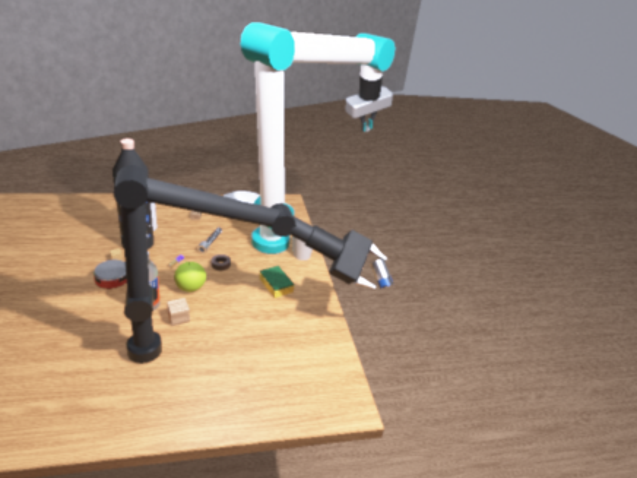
depth of the surface at (x=151, y=186)
Answer in a sentence.
Answer: The depth is 78.1 cm.
What's farther from the viewpoint: the surface at (x=81, y=208) or the can at (x=110, y=274)? Tell me briefly.
Answer: the surface at (x=81, y=208)
What's the depth to the sponge at (x=276, y=281)? Tell me briefly.
Answer: 119.1 cm, roughly.
